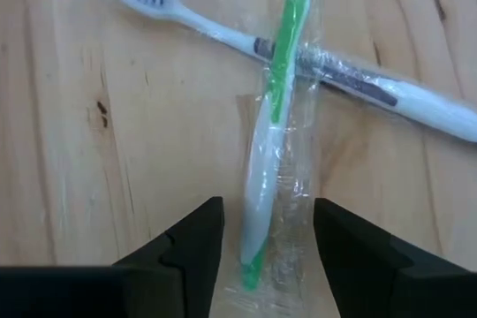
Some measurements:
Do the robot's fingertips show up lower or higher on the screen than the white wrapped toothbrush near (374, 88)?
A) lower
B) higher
A) lower
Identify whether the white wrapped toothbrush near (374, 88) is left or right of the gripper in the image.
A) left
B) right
B) right
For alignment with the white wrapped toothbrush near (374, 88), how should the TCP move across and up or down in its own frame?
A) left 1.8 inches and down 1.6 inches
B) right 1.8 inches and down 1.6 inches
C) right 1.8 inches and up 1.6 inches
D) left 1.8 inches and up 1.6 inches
C) right 1.8 inches and up 1.6 inches
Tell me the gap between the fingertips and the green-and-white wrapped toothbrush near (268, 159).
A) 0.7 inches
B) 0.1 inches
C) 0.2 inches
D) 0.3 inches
A) 0.7 inches
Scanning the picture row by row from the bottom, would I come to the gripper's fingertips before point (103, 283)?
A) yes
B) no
B) no
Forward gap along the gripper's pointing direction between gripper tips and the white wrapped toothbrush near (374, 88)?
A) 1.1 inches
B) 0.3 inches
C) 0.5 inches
A) 1.1 inches
